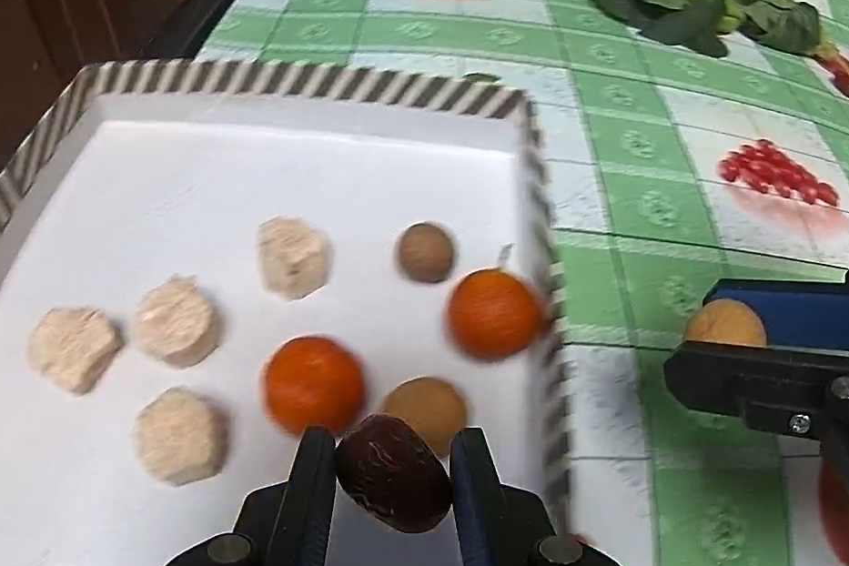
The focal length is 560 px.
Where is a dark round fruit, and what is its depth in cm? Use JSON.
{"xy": [389, 471], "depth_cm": 11.3}
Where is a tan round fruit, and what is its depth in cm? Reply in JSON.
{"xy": [732, 323], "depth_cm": 12.4}
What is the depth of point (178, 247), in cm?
22.1
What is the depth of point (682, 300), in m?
0.22
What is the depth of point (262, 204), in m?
0.24
